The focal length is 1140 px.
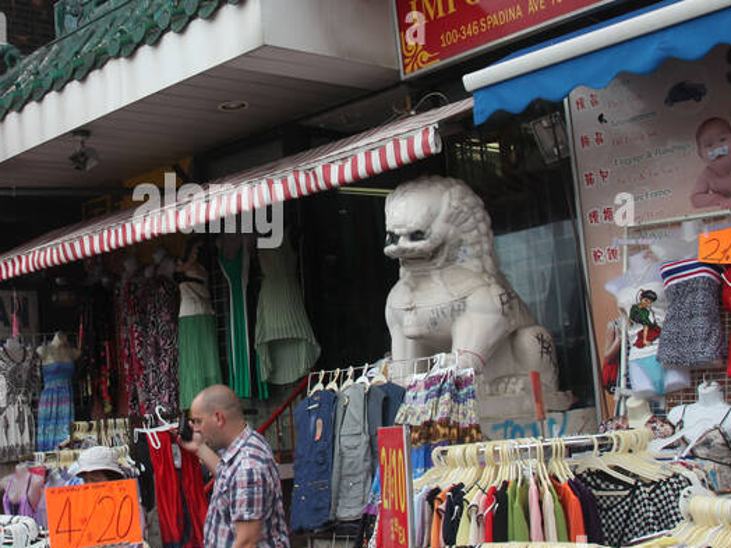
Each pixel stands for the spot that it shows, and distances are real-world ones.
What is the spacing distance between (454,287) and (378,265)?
2106 mm

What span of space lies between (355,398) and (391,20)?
106 inches

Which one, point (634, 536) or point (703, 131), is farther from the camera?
point (703, 131)

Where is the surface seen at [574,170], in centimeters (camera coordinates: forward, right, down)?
(707, 122, -62)

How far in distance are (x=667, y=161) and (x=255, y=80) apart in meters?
2.75

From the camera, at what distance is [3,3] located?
38.1ft

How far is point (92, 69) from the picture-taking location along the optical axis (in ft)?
27.0

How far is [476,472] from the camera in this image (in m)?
5.06

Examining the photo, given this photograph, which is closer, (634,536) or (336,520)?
(634,536)

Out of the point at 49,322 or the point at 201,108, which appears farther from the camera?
the point at 49,322

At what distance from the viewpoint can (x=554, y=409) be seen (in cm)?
684

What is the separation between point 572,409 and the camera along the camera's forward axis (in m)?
7.00

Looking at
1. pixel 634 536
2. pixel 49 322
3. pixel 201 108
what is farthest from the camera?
pixel 49 322

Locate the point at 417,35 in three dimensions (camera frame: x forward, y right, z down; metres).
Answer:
(7.69, 0.33, -1.58)

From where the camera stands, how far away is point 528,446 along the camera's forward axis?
5080 millimetres

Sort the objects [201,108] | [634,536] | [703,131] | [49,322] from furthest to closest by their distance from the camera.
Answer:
[49,322] > [201,108] > [703,131] > [634,536]

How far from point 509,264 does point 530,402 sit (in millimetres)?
1380

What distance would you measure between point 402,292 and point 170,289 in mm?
3071

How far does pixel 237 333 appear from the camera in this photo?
342 inches

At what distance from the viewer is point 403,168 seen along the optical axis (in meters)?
8.36

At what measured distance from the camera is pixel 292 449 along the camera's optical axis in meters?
8.76

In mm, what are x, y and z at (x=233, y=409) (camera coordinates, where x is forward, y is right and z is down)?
(5758, -671, 686)

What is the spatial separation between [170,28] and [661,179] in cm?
330
